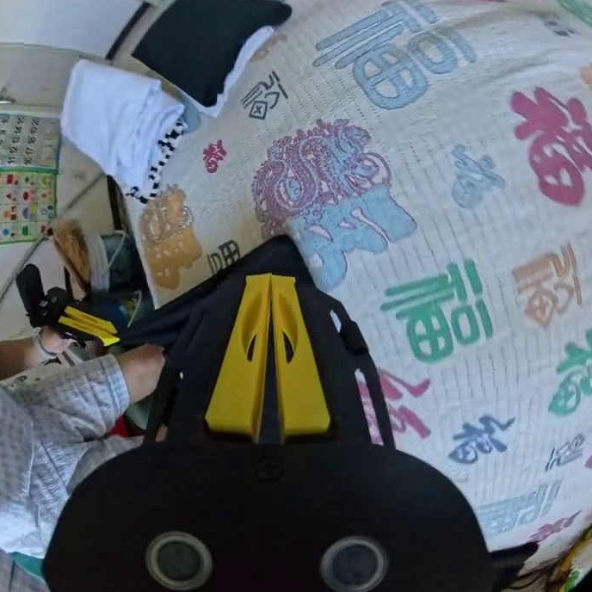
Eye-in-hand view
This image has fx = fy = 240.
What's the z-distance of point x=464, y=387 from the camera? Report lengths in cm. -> Looks like 19.8cm.
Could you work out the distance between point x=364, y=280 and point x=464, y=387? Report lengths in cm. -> Looks like 14.8cm.
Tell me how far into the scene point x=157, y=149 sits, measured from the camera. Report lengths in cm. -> It's 29.3cm away.
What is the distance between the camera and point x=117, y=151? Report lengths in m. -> It's 0.259m away.
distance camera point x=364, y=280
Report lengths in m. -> It's 0.230m away.
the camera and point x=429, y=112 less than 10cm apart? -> nope
